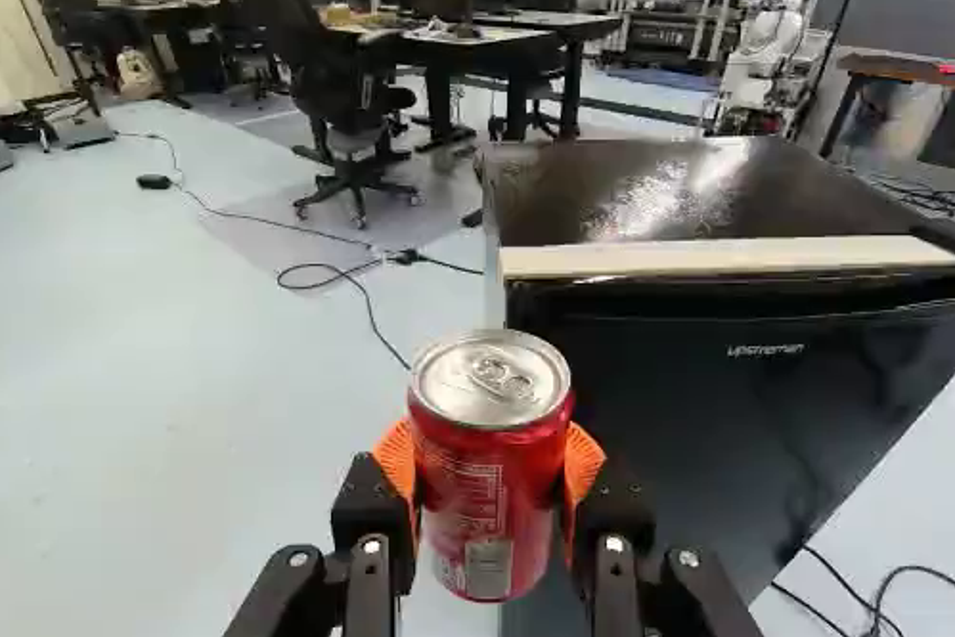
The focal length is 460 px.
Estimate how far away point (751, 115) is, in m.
2.58
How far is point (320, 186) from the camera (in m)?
2.51
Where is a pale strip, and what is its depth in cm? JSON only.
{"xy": [732, 255], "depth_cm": 41.5}
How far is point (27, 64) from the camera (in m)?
4.25
